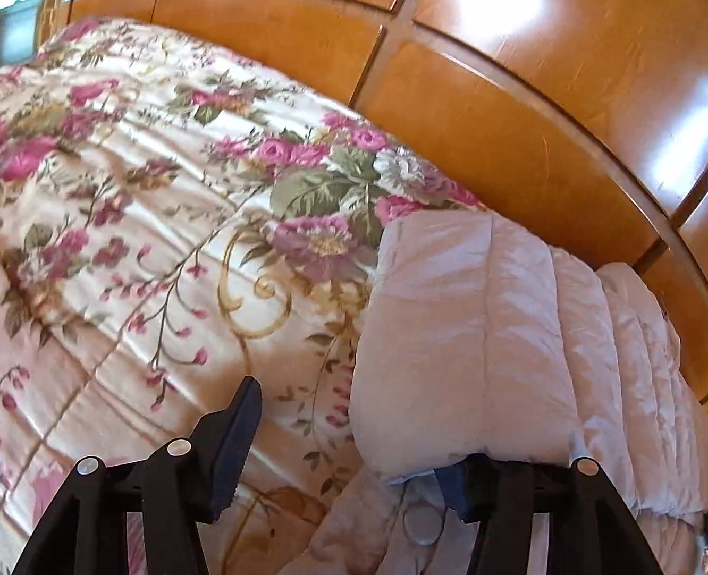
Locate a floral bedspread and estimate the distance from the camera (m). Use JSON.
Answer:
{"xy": [99, 247], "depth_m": 0.123}

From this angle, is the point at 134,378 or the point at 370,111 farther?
the point at 370,111

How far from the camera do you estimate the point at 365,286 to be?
172mm

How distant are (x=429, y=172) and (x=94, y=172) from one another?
0.264m

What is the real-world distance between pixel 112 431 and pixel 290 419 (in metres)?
0.066

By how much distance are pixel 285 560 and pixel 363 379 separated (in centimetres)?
6.8

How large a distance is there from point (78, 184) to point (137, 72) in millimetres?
212

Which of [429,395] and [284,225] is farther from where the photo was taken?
[284,225]

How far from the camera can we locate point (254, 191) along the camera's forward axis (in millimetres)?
190

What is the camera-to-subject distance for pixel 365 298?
16.7 centimetres

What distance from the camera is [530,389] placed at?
0.086 metres

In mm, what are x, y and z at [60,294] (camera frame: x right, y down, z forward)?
(-127, 1, 100)

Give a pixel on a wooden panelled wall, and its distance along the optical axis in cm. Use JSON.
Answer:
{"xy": [524, 125], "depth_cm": 27.8}

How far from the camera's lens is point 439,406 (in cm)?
8.6

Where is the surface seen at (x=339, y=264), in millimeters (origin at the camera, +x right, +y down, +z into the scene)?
(-7, -12, 175)

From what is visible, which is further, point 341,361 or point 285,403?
point 341,361

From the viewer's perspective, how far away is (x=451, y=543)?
0.256ft

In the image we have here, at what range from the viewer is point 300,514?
0.090 m

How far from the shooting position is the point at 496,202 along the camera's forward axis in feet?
1.109
